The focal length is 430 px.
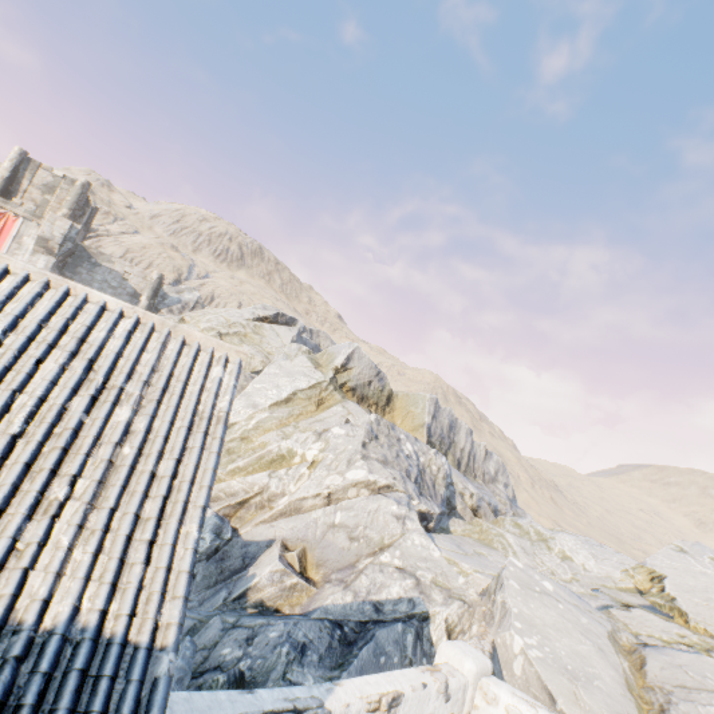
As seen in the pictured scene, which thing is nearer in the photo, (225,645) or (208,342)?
(208,342)

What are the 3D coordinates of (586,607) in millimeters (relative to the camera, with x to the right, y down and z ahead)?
(5690, 6230, 10654)

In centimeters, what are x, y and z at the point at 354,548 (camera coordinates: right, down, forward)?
(-8, 583, 1306)

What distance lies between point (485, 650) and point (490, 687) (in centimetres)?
171

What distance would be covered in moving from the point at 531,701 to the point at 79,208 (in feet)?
142

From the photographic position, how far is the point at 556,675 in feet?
26.2

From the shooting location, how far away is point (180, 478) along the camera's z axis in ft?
13.7

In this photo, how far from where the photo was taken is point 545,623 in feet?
30.4

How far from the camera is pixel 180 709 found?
3.99 metres

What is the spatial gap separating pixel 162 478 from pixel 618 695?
9.23 m

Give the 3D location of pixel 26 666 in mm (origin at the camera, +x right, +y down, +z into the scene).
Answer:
(-2132, 1998, 2788)

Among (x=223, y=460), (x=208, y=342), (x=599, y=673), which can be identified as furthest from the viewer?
(x=223, y=460)

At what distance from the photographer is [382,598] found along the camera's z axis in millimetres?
10788

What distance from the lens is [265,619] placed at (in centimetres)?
960

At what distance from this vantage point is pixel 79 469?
3722 millimetres

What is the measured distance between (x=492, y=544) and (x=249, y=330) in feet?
82.3

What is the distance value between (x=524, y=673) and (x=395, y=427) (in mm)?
13391

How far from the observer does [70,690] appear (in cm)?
279

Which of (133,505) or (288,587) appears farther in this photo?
(288,587)

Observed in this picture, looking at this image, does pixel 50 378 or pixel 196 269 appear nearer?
pixel 50 378

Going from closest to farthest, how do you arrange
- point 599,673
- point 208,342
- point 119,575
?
point 119,575 < point 208,342 < point 599,673

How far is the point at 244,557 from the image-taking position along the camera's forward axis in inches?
552

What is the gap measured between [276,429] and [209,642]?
49.7 ft
